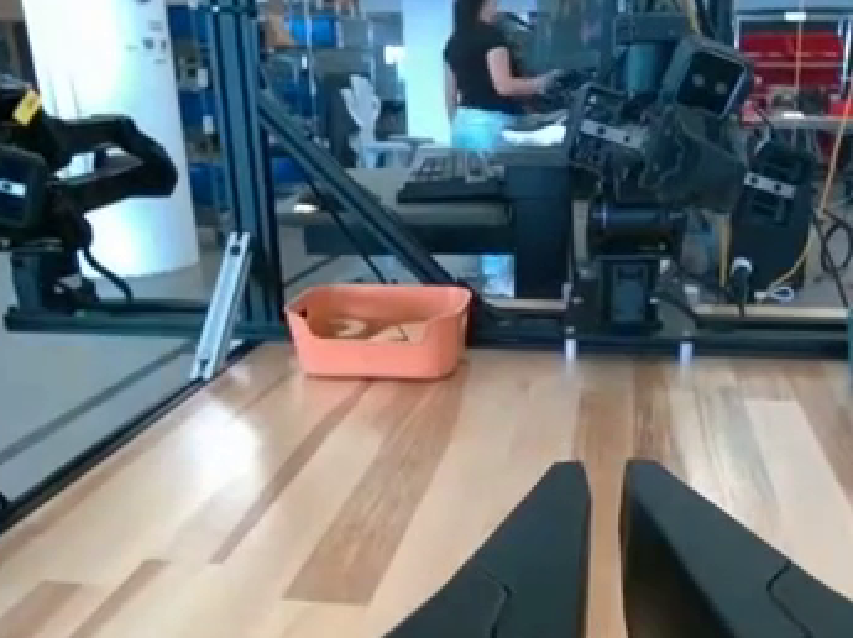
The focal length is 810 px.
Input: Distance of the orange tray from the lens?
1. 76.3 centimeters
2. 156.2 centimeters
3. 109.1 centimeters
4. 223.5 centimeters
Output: 1. 76.3 centimeters
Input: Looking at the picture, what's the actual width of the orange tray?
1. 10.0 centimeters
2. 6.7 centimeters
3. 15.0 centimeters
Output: 3. 15.0 centimeters
